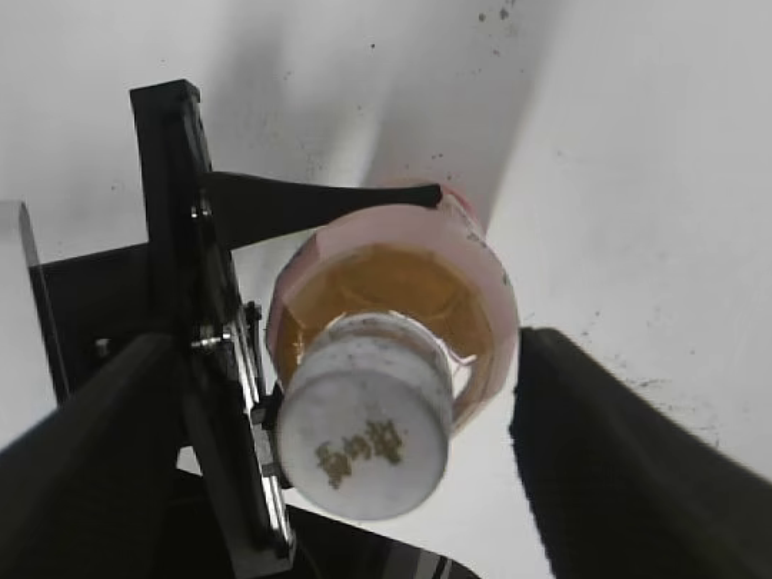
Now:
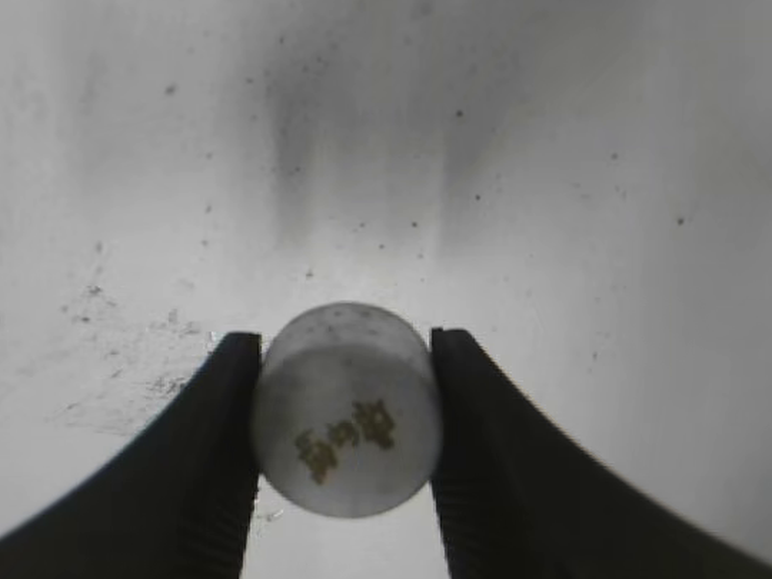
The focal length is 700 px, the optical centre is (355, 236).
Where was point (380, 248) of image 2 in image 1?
[735, 350]
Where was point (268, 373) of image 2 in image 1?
on the gripper
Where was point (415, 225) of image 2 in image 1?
[755, 344]
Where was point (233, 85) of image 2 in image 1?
[696, 261]
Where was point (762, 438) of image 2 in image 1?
out of view
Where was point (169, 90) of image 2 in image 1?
[666, 256]
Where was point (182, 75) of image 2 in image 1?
[675, 251]
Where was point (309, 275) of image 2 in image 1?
[695, 354]
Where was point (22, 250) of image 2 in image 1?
[560, 306]
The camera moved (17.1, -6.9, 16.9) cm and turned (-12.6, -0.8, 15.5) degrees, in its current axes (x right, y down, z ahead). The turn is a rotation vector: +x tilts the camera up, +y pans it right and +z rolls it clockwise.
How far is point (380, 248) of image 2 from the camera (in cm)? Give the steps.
Match in image 1: (735, 350)
Lens distortion: small
Without the rotation = (735, 350) rotated by (12.6, 0.8, -15.5) degrees = (745, 89)
Shift in x = 745 - 380 = 365 px
Pixels from centre = 745 - 355 = 390 px
Depth = (focal length * move right - pixels from centre * move ahead) / shift = (700 * 17.1 - 390 * 16.9) / 365 = (11970 - 6591) / 365 = 5379 / 365 = 14.7 cm
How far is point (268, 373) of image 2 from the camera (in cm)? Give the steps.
Match in image 1: it moves with the camera, so can't triangulate
Depth: about 10.3 cm
